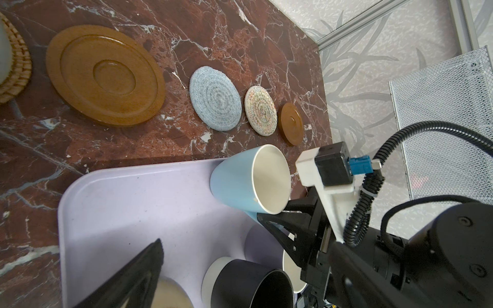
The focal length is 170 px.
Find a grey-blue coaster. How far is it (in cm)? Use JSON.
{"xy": [214, 96], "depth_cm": 30.3}
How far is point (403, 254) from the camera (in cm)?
15.7
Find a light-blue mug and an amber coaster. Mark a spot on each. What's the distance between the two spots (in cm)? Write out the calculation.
Light-blue mug: at (250, 180), depth ≈ 20.1 cm
Amber coaster: at (105, 74), depth ≈ 19.9 cm
Difference in the image plane ≈ 20.3 cm
Depth difference = 20.1 - 19.9 = 0.2 cm
Distance = √(difference in the image plane² + depth difference²) = √(20.3² + 0.2²) = 20.3 cm
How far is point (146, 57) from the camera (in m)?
0.228
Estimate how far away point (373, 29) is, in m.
0.629
